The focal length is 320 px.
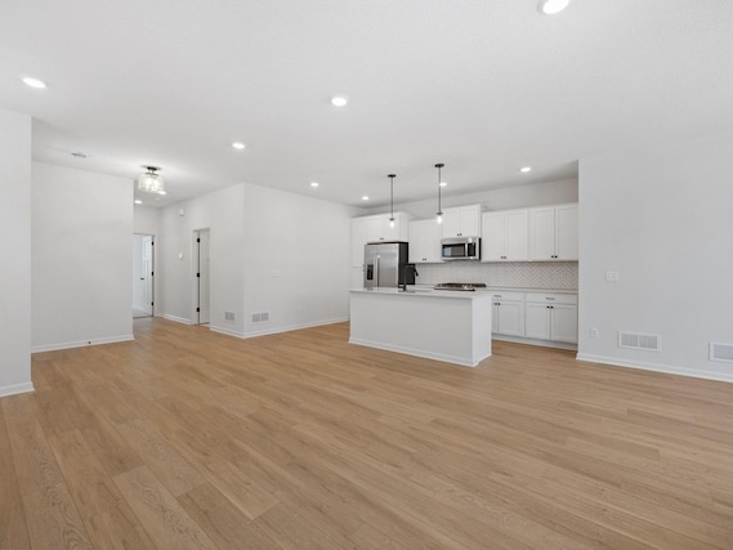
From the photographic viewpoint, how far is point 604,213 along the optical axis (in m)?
4.19

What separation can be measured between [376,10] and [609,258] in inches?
162

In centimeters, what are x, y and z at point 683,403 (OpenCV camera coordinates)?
(296, 120, 293)

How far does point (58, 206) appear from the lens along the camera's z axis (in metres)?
4.92

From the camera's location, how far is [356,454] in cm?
213

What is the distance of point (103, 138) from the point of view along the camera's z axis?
12.6 ft

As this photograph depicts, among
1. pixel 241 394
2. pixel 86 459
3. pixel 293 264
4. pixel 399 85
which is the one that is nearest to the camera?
pixel 86 459

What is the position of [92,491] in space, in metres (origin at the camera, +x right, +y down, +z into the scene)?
(-1.51, 1.20, 1.76)

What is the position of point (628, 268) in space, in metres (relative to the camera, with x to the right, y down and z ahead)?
(3.37, -0.08, 4.04)

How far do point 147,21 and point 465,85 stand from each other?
2300 millimetres

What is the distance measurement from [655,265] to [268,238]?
597 cm

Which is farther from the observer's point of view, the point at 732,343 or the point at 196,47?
the point at 732,343

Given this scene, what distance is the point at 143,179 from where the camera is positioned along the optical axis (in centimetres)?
470

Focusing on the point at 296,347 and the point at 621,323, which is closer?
the point at 621,323

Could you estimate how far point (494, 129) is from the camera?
3.51 m

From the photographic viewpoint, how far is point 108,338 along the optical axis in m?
5.38

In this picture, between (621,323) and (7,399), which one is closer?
(7,399)

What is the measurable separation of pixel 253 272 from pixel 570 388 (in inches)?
202

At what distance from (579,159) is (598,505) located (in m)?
4.29

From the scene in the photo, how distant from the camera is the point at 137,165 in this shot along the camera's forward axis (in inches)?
191

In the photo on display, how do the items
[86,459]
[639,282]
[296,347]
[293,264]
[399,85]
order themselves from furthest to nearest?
[293,264] → [296,347] → [639,282] → [399,85] → [86,459]

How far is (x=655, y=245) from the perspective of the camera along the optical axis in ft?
12.8

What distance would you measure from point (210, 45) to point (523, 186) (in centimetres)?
543
